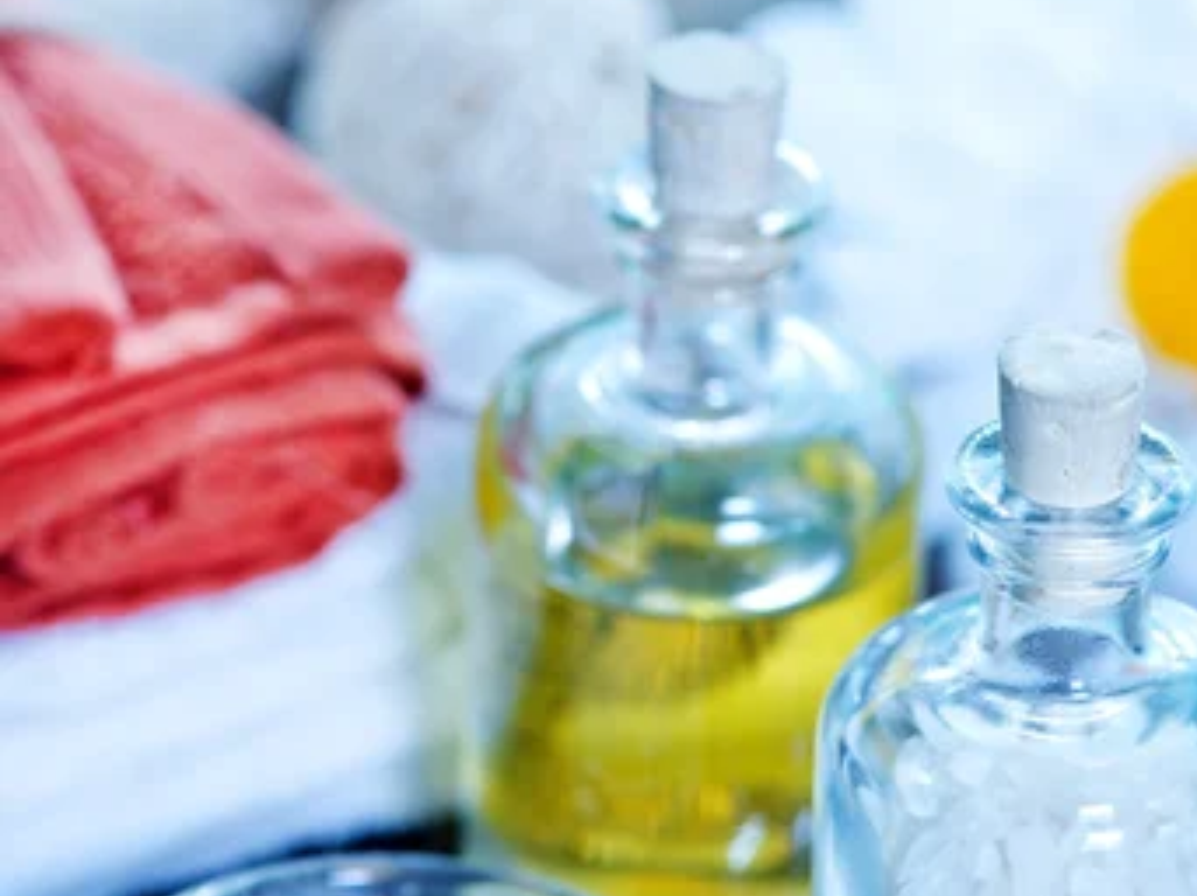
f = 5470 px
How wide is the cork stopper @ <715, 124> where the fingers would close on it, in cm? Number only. 1.5
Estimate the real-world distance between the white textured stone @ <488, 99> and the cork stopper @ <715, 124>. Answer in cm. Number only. 13.2
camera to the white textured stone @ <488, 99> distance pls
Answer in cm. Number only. 75.5
